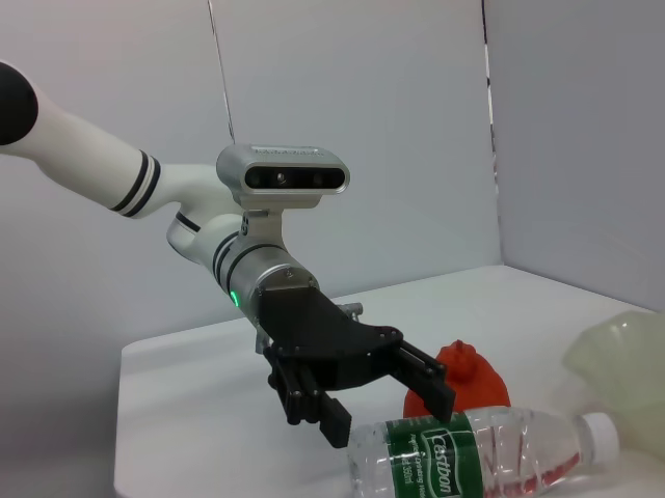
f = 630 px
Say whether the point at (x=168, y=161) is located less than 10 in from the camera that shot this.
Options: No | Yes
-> No
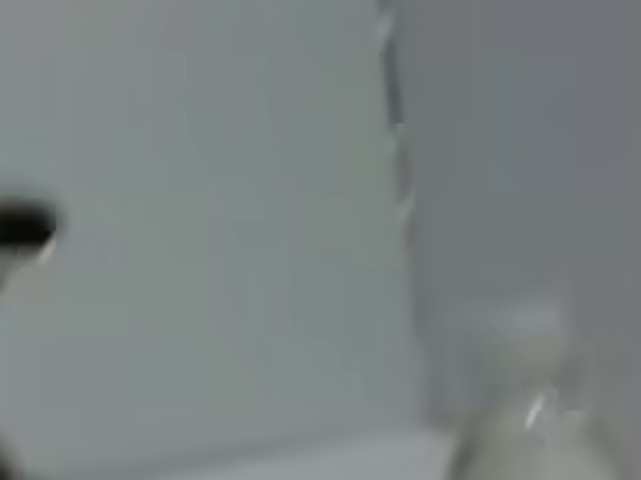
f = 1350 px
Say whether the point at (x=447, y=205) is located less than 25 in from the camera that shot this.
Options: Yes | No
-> No
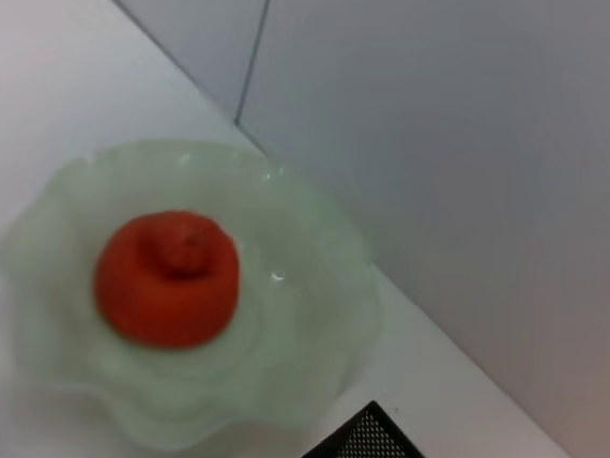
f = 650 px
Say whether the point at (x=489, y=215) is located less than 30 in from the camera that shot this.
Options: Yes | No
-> Yes
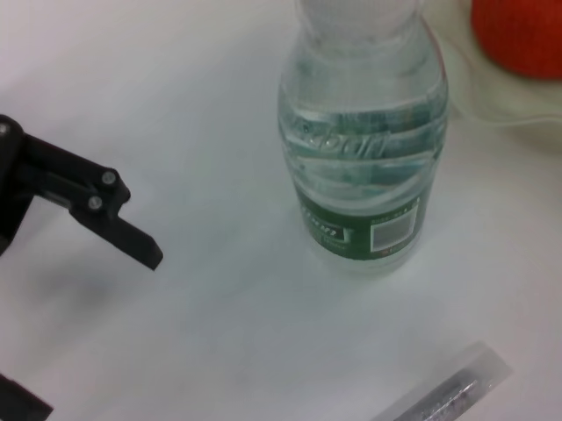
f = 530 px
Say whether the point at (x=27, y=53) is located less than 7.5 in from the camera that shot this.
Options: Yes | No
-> No
